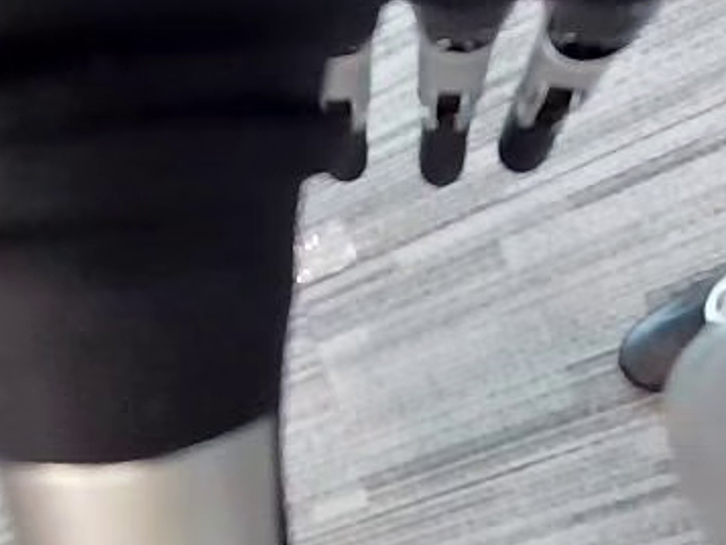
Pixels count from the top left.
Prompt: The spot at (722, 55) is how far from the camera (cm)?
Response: 57.1

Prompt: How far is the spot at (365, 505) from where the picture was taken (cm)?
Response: 57.4

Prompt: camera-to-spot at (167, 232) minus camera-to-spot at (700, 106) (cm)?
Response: -51.7

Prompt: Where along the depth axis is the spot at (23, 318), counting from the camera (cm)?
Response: 4.8

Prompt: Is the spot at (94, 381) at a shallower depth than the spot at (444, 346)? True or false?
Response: True

